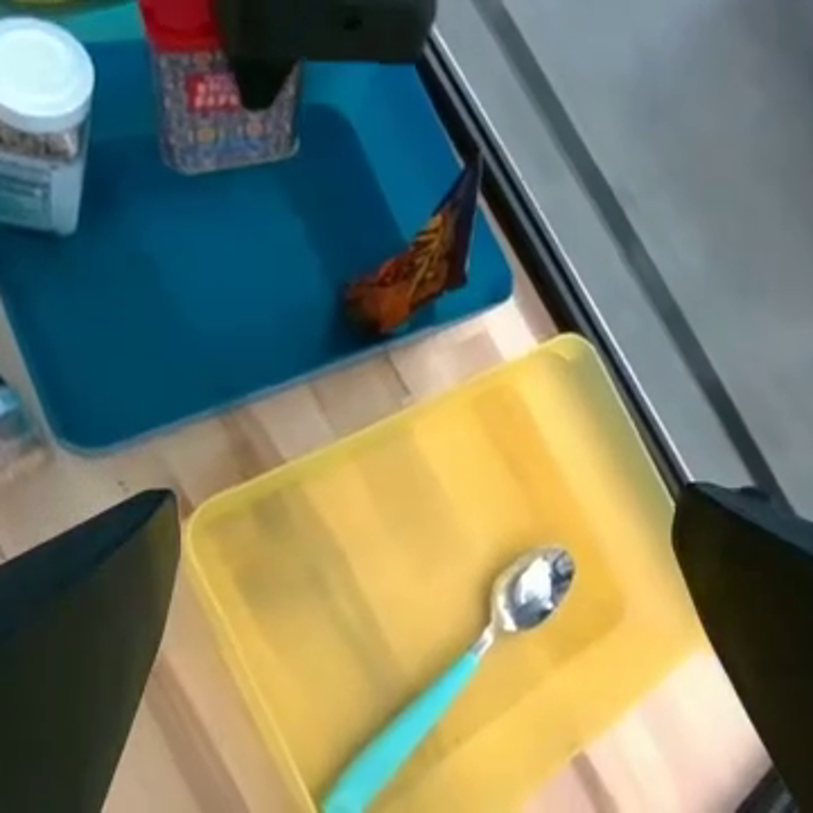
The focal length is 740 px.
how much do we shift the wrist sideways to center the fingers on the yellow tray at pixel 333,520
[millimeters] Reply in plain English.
Lining my fingers up with the yellow tray at pixel 333,520 takes a sideways move of 34 millimeters to the left.

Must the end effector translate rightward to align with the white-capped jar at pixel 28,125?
nope

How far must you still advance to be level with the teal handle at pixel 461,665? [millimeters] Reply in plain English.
The forward offset of the teal handle at pixel 461,665 from the gripper's fingertips along the gripper's pointing direction is 226 millimeters.

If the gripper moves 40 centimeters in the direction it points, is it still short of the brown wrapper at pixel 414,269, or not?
nope

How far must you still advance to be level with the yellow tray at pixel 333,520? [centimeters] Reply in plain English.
Projected onto the approach axis, the distance from the fingertips to the yellow tray at pixel 333,520 comes to 25.7 centimeters.

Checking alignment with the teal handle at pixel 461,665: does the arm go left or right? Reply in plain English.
To grasp the teal handle at pixel 461,665, the jaws have to slide right.

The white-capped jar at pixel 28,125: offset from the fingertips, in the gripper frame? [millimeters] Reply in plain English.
The hand-frame displacement from the fingertips to the white-capped jar at pixel 28,125 is 149 millimeters to the left, 56 millimeters up and 213 millimeters forward.

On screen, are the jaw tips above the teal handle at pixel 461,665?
Yep.

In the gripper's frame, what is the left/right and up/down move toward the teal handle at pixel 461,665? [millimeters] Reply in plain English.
To line the gripper up with the teal handle at pixel 461,665 in its own frame, it should move 35 millimeters to the right and 217 millimeters down.

